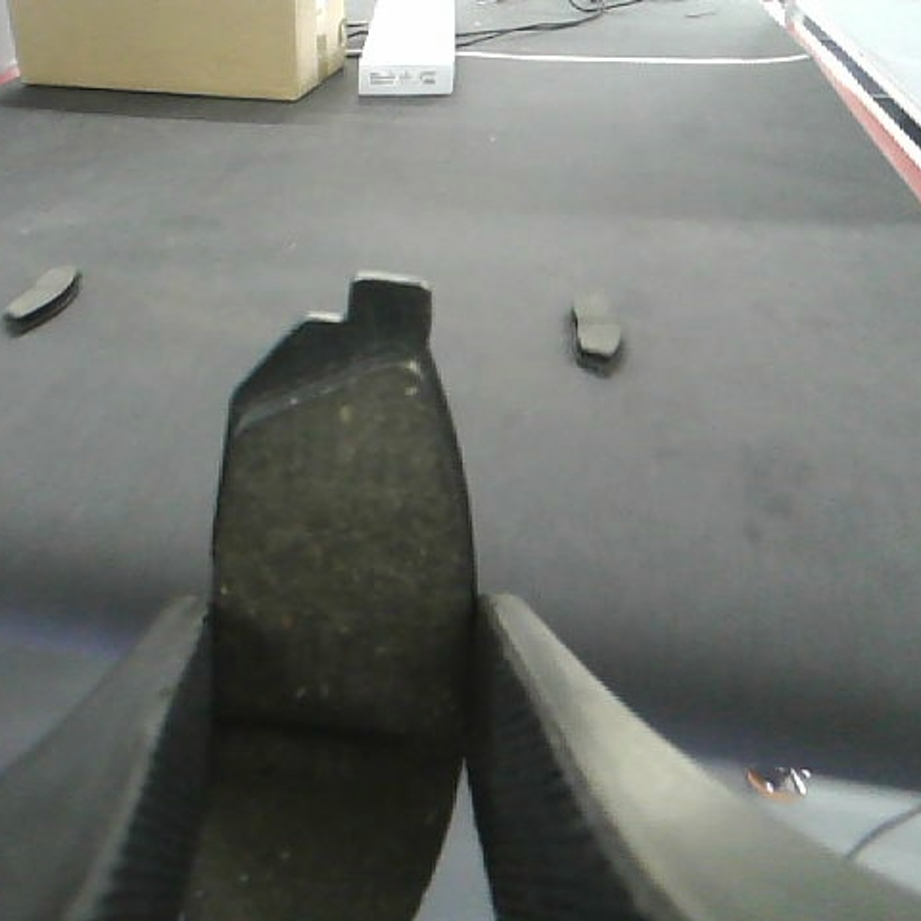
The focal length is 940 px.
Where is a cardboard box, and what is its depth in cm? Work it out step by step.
Position in the image: (259, 48)
Opposite edges: (18, 49), (344, 49)
Apparent size = 344 - 18 = 326 px
True size: about 50.3 cm
Depth = focal length * true size / apparent size = 940 * 50.3 / 326 = 145.0 cm
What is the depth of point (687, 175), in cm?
106.6
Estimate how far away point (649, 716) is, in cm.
47.8
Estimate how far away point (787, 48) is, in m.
1.595
